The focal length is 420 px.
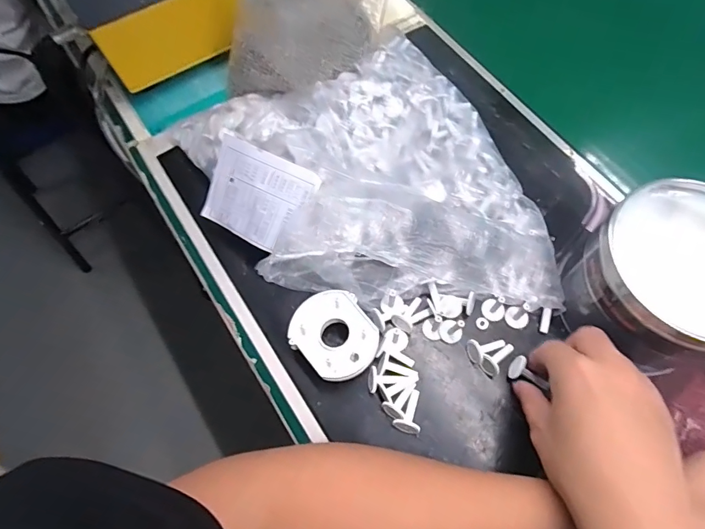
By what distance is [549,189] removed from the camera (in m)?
0.41

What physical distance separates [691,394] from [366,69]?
420 millimetres

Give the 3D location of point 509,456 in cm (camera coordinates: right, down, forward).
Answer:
(12.6, 15.4, 33.0)

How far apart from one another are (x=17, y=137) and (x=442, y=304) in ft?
4.25

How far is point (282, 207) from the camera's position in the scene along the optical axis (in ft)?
1.25

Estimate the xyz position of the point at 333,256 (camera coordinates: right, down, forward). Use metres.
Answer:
(-0.015, -0.007, 0.363)

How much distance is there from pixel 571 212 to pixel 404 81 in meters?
0.21

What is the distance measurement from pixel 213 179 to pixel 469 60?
0.33m

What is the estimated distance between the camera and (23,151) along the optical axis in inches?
48.19

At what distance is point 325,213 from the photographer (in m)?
0.38

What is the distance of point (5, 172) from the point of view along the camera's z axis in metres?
1.26

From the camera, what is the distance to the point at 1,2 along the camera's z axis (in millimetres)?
702

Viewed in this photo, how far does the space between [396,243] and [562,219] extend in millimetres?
166

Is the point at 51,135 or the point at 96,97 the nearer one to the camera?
the point at 96,97

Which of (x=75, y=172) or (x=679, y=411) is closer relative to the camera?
(x=679, y=411)

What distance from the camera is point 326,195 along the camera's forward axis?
0.39 metres

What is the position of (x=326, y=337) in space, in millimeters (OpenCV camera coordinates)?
(-20, 59, 346)

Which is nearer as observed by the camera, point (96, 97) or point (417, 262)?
point (417, 262)

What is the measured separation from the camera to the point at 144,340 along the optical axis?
4.026ft

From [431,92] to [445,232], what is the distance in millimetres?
150

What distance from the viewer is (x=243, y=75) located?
0.44 meters

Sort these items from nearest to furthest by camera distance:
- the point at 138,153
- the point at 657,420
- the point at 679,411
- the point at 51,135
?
the point at 657,420 < the point at 679,411 < the point at 138,153 < the point at 51,135

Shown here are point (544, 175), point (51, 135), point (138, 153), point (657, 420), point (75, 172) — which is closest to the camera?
point (657, 420)
